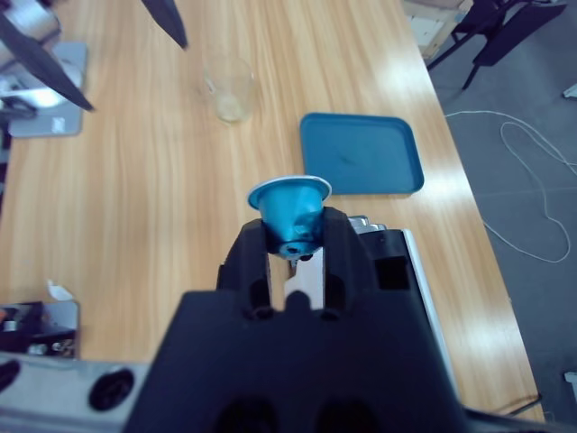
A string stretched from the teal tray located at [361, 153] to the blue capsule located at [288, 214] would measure 45.0 cm.
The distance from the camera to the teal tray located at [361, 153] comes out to 51.8 cm.
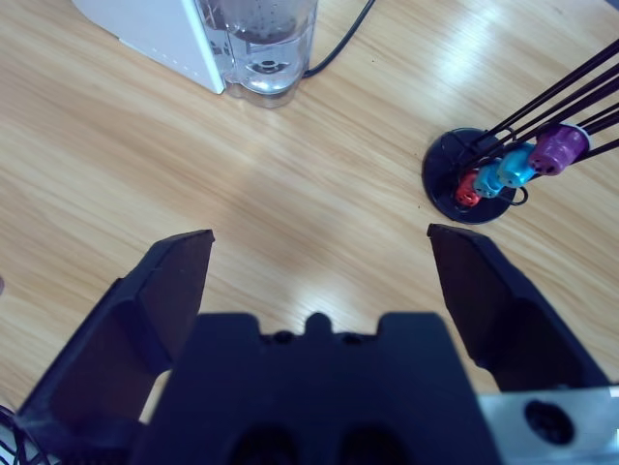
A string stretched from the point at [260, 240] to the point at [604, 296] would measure 41.2 cm.
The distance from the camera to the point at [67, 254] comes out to 27.8 cm.
